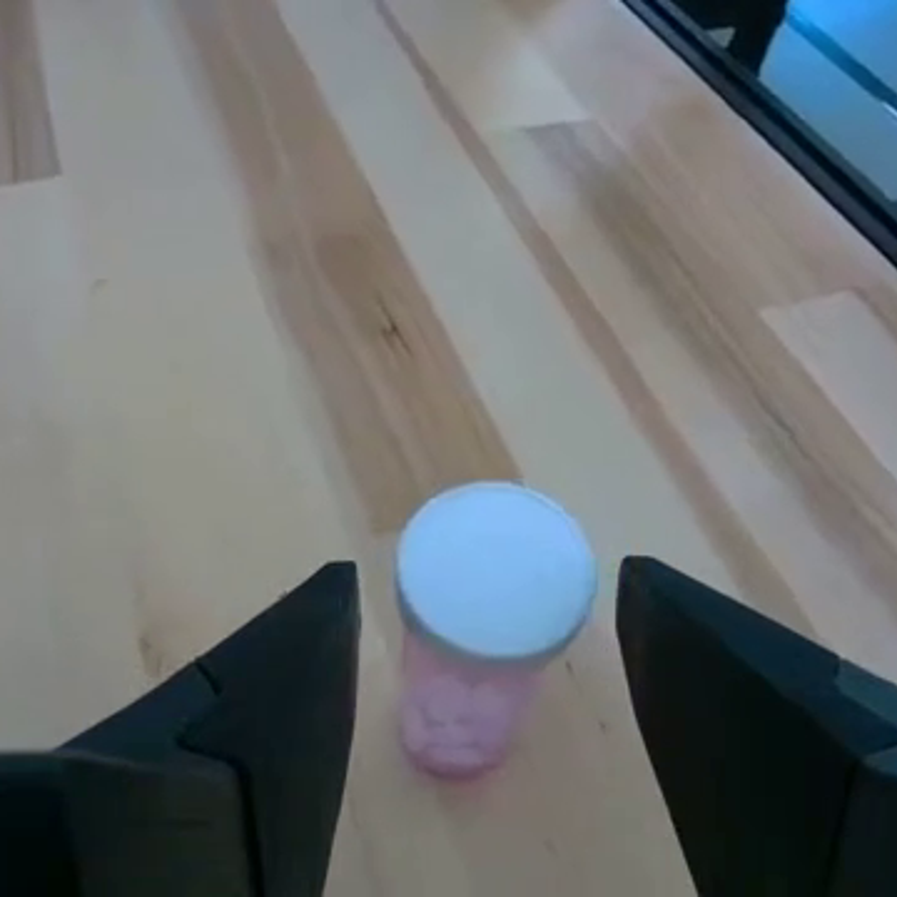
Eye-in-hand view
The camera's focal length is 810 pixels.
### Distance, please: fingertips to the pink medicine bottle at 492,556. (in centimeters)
Close to 0.6cm.

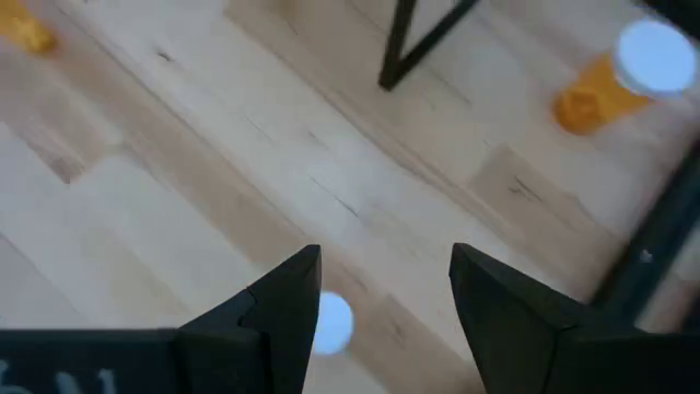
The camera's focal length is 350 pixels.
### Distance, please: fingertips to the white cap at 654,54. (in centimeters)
Close to 20.8cm.

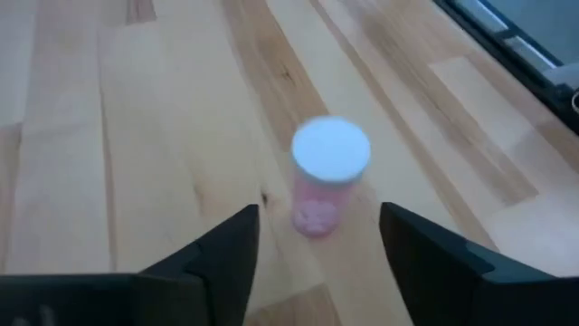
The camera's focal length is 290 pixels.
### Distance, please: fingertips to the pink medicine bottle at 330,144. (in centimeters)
Close to 2.8cm.

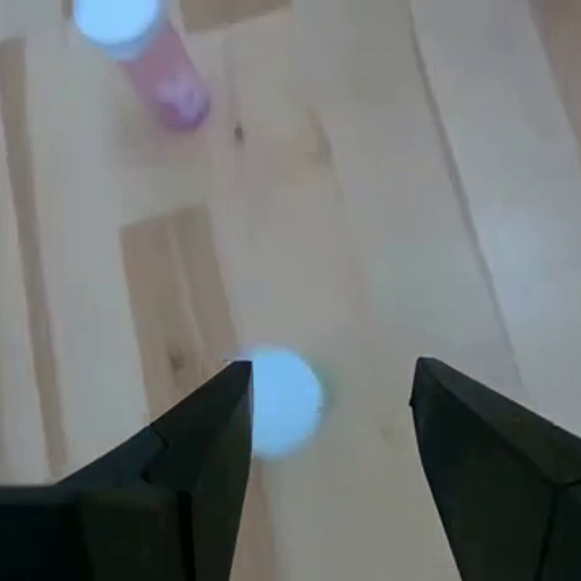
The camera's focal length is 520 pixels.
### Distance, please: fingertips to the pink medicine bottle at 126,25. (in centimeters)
Close to 12.2cm.

